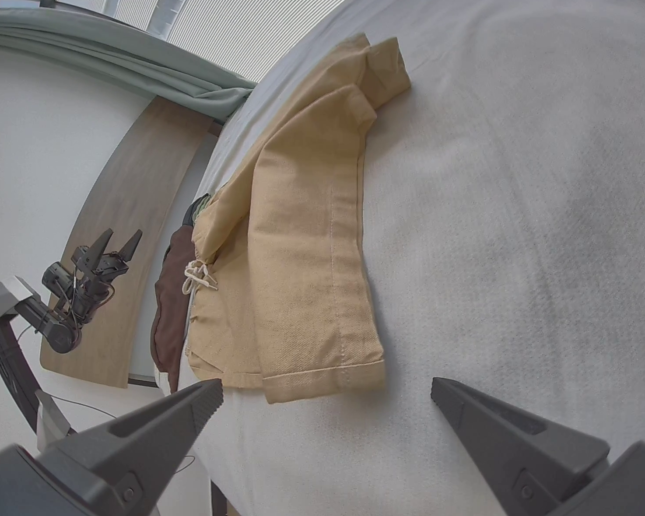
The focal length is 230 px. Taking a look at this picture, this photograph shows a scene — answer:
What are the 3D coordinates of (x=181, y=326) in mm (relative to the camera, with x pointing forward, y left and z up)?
(438, 311, -147)

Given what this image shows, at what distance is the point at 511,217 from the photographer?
0.281 ft

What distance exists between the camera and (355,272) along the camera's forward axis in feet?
0.435

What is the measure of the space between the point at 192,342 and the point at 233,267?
147 mm

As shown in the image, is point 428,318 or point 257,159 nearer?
point 428,318

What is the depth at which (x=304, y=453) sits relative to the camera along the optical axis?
125mm

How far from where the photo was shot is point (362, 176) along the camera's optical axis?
0.172m

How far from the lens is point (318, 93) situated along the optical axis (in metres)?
0.156

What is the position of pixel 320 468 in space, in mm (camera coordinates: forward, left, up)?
(112, 2, -135)

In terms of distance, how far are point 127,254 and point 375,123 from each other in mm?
485

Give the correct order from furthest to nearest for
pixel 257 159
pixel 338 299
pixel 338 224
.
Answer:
pixel 257 159, pixel 338 224, pixel 338 299

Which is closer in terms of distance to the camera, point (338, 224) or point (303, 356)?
point (303, 356)

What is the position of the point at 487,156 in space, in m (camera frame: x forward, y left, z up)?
(0.101, -0.090, 0.057)

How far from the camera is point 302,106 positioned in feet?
0.539

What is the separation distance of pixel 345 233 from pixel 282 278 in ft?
0.173

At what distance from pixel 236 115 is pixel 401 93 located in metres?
1.132

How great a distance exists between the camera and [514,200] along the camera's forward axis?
0.086 m

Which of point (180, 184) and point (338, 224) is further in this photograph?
point (180, 184)

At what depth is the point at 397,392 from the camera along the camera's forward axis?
0.327 feet

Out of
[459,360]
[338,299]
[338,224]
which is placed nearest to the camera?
[459,360]

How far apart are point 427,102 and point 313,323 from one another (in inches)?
6.93

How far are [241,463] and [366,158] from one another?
1.022 feet

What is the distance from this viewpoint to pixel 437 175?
12.3cm
